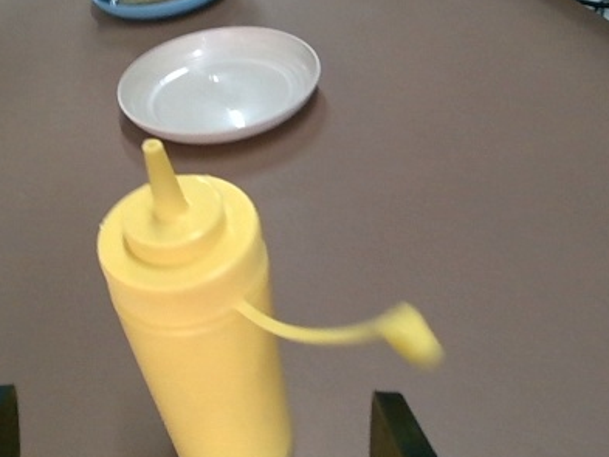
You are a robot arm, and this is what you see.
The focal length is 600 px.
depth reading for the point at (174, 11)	28.2 in.
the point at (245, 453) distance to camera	11.3 in.
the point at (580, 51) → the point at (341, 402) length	17.5 in.
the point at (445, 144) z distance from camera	20.0 in.
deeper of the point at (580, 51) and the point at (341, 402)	The point at (580, 51).
